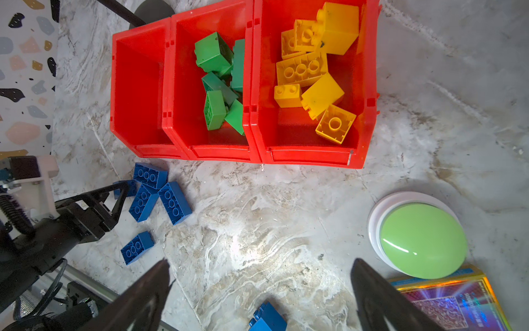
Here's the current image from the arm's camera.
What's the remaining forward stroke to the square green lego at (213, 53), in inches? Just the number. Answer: 9.1
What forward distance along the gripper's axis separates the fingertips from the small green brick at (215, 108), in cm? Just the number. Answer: 18.6
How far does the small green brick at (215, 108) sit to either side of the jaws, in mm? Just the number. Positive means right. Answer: -56
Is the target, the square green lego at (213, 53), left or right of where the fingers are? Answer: left
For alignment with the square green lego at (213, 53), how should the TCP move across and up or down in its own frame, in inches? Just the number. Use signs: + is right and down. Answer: [-2.4, -3.9]
